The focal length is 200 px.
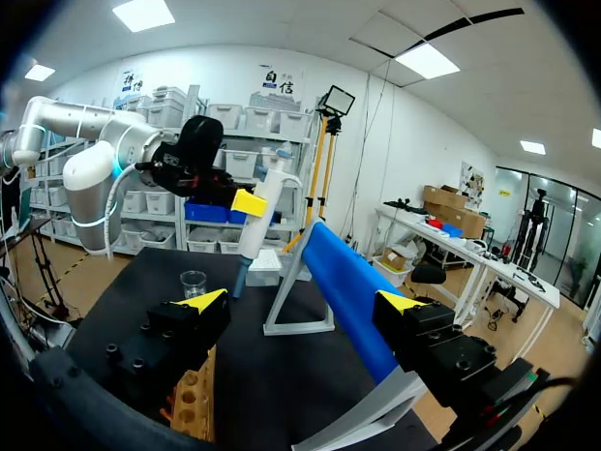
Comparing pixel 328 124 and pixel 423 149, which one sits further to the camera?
pixel 423 149

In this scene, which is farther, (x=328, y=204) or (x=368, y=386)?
(x=328, y=204)

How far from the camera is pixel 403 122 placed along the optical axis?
247.4 centimetres

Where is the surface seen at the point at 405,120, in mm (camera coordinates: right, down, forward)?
(1562, -1567, 2471)

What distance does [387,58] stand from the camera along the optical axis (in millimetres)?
1632

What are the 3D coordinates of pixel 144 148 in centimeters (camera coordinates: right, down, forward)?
(-23.0, -11.2, 22.0)

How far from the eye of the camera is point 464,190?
3.074 metres

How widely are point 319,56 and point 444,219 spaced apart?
287.0 cm

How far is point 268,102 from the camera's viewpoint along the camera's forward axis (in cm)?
200.6

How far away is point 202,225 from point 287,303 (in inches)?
76.00

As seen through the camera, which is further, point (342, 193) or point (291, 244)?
point (342, 193)

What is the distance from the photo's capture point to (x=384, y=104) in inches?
91.82

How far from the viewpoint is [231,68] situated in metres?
1.772

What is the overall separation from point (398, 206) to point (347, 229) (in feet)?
2.699

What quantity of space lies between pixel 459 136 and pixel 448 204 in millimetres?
1573

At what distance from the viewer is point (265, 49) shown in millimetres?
1773

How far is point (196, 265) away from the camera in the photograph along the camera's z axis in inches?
24.72
